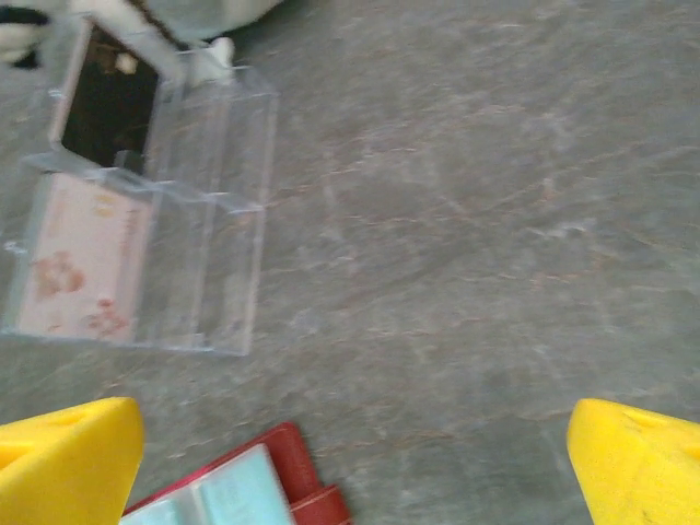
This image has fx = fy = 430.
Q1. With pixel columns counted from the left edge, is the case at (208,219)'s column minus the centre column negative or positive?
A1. Negative.

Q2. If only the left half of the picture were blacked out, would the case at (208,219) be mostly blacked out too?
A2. Yes.

